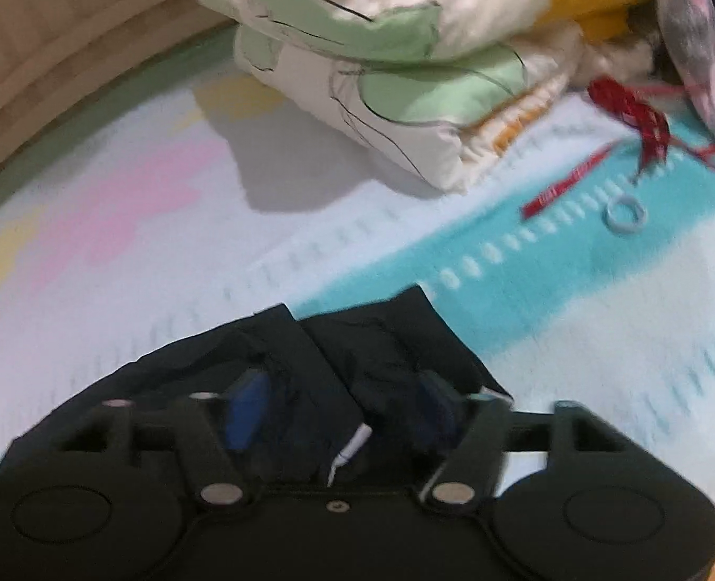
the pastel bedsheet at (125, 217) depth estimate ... 403 mm
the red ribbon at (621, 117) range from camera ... 285 mm
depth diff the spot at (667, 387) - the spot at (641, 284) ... -40 mm
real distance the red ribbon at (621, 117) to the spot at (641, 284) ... 193 mm
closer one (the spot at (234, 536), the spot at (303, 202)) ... The spot at (234, 536)
